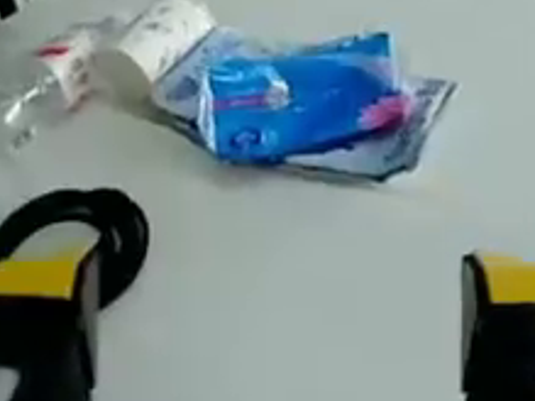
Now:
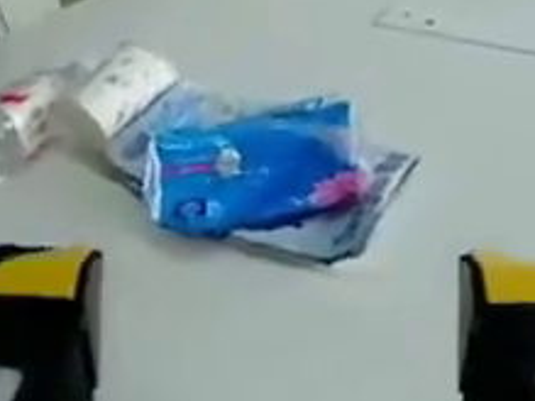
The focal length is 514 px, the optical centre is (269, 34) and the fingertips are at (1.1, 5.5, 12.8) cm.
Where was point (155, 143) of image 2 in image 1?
[207, 76]
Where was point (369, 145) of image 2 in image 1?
[408, 74]
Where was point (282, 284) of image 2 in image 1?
[333, 205]
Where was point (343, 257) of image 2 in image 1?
[396, 172]
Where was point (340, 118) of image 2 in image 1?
[381, 48]
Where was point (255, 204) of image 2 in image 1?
[306, 130]
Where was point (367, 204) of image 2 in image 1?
[413, 124]
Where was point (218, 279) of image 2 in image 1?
[270, 205]
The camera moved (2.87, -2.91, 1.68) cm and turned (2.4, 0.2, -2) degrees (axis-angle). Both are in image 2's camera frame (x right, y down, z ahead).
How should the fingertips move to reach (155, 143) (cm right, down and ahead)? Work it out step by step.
Match in image 1: (207, 76)
Lens distortion: too large to triangulate
Depth ≈ 31.3 cm
Right of the camera ≈ -7.2 cm
Down from the camera ≈ 6.8 cm
Offset = (right, down, depth) - fingertips = (-7.2, 6.8, 31.3) - (1.1, 5.5, 12.8) = (-8.3, 1.3, 18.5) cm
Between the fingers? no
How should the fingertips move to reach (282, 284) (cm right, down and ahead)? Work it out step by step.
Match in image 1: (333, 205)
Lens distortion: too large to triangulate
Depth ≈ 26.6 cm
Right of the camera ≈ 0.7 cm
Down from the camera ≈ 14.1 cm
Offset = (right, down, depth) - fingertips = (0.7, 14.1, 26.6) - (1.1, 5.5, 12.8) = (-0.4, 8.6, 13.8) cm
Between the fingers? no
